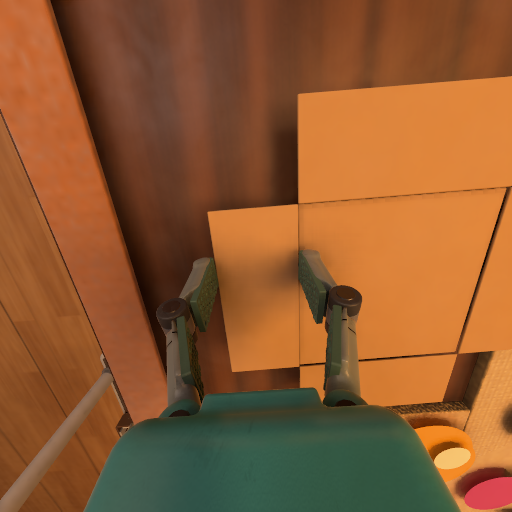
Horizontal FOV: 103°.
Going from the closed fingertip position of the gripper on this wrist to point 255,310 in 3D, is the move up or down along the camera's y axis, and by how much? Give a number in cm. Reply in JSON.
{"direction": "down", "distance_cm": 2.8}

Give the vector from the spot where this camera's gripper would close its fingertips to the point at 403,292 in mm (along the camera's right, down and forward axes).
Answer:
(114, 14, 22)

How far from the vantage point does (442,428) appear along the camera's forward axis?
22.1 cm

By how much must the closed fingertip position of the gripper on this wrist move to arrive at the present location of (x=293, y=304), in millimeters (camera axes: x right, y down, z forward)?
(28, 23, 20)

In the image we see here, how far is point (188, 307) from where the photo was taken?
0.335 ft

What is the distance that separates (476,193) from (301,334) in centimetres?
15.7

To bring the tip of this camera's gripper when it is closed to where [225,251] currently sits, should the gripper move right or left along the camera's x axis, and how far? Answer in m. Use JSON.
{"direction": "left", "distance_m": 0.022}

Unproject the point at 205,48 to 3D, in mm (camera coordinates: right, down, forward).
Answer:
(-33, -135, 131)

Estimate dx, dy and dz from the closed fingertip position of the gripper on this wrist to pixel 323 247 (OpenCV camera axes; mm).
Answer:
(47, -21, 8)

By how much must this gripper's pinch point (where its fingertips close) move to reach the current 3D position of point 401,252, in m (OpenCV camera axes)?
(0.105, -0.017, 0.011)

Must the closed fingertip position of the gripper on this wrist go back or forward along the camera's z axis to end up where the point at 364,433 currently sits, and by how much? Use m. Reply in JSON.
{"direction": "back", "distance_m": 0.093}

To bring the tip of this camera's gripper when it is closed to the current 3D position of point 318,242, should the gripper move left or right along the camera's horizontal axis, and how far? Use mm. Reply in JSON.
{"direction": "right", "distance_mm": 43}

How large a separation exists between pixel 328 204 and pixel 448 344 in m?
0.169

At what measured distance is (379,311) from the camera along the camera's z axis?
0.163 metres

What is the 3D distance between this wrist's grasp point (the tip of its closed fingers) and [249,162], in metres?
0.088

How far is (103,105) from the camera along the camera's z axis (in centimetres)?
14.1

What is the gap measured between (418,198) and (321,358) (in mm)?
145

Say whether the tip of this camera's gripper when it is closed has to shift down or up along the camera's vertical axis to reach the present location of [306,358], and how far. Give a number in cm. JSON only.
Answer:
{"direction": "down", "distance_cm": 7.6}

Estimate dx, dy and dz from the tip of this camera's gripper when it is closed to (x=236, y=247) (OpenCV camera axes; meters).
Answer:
(-0.015, -0.020, 0.004)

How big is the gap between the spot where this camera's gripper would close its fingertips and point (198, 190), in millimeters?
85
